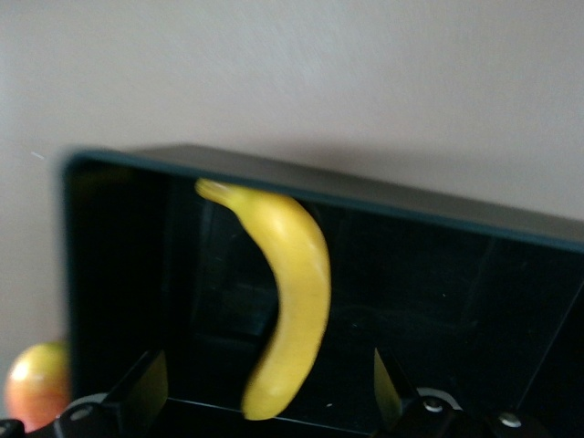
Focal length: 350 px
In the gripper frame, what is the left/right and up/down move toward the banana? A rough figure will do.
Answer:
right 4 mm, up 52 mm
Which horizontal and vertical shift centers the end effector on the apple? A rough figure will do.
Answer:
left 177 mm, down 67 mm
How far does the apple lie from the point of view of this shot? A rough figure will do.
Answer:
255 mm
